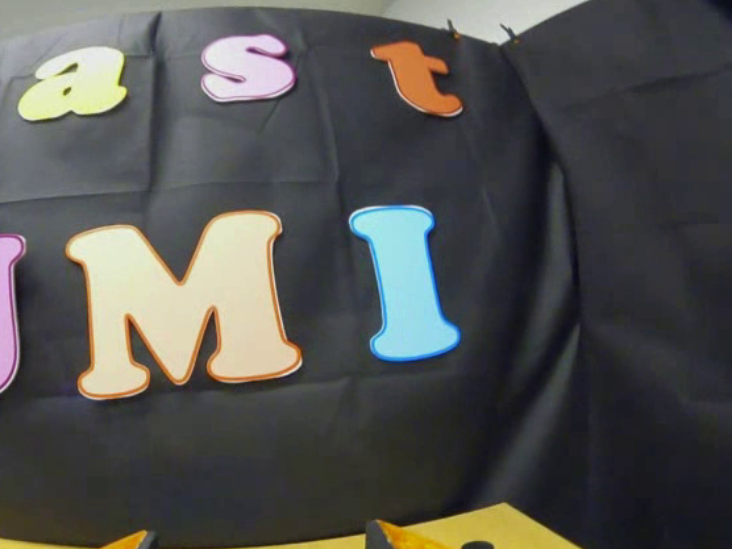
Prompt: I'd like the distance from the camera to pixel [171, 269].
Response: roughly 61.7 cm

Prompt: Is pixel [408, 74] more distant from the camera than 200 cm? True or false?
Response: false

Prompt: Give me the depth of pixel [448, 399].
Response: roughly 72.0 cm

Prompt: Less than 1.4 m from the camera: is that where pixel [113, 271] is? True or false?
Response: true

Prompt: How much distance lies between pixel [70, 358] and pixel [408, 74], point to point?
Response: roughly 103.8 cm

